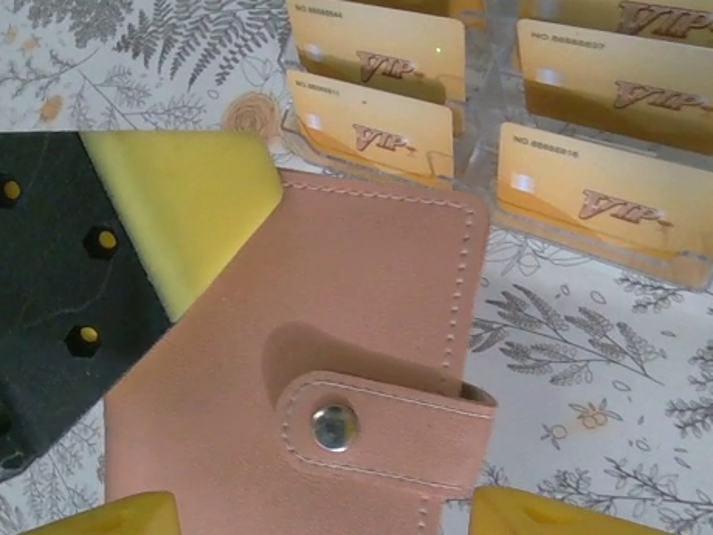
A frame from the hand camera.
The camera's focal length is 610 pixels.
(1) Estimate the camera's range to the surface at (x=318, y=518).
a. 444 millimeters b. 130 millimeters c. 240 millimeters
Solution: b. 130 millimeters
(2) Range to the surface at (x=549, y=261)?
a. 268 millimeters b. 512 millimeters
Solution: a. 268 millimeters
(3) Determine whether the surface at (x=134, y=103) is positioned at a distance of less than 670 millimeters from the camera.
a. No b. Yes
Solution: b. Yes
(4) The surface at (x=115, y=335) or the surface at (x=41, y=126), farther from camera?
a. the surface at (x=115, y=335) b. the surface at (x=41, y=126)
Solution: b. the surface at (x=41, y=126)
